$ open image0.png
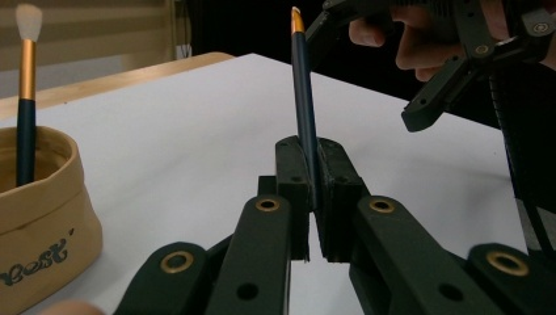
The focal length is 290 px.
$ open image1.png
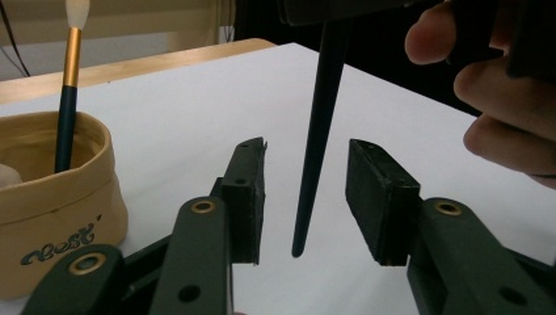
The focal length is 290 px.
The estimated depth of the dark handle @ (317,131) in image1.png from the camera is 8 centimetres.
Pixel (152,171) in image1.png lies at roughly 25 centimetres from the camera.
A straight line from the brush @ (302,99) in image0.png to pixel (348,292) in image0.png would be 14 centimetres long.
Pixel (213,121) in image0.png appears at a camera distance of 36 centimetres.
